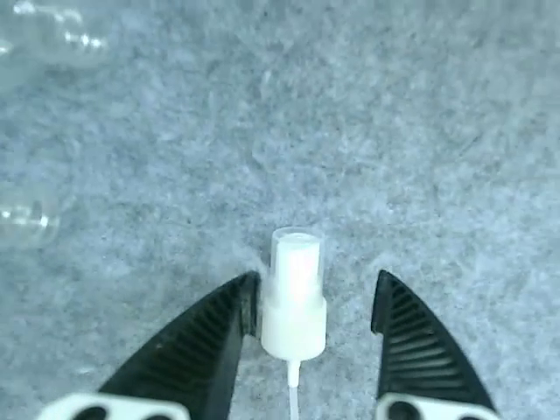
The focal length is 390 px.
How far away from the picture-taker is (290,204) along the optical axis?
137 millimetres

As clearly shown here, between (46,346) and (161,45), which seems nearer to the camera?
(161,45)

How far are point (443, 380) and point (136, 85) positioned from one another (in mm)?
118

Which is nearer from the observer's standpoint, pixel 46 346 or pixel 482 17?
pixel 482 17

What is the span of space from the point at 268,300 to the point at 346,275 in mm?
31

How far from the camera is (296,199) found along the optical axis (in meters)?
0.136

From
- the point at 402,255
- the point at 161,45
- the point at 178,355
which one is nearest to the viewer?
the point at 178,355

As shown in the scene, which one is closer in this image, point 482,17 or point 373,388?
point 482,17

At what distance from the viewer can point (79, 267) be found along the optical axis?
0.461 ft

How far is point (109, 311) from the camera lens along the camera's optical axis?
0.145m

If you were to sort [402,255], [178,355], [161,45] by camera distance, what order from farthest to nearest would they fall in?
1. [402,255]
2. [161,45]
3. [178,355]

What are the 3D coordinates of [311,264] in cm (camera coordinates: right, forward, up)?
(0.7, 12.9, -1.8)

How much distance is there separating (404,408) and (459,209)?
8.4 centimetres

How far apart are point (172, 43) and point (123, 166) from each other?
43mm

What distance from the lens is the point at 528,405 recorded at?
162mm

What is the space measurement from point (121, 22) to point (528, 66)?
129 millimetres

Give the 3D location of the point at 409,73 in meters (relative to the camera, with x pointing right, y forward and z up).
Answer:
(0.038, 0.127, 0.044)

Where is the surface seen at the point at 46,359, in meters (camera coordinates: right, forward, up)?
(-0.093, 0.150, -0.057)

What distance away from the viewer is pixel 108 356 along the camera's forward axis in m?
0.150

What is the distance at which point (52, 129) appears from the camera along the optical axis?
128 millimetres

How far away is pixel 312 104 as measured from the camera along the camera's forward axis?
12.8 centimetres

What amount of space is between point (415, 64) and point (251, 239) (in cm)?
7.9

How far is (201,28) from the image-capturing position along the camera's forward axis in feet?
0.399
